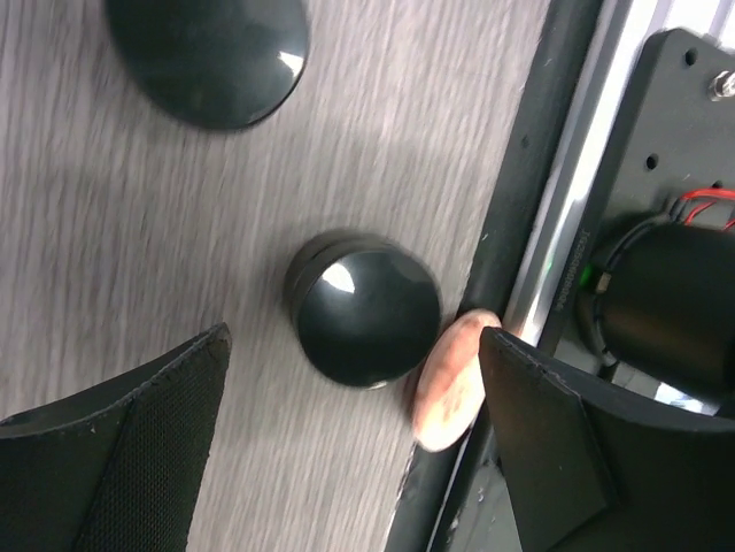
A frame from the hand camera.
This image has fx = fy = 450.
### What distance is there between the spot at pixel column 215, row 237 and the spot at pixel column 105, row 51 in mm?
The distance is about 59 mm.

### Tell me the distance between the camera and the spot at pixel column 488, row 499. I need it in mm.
I'd estimate 210 mm.

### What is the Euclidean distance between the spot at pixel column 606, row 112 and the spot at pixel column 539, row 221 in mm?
49 mm or so.

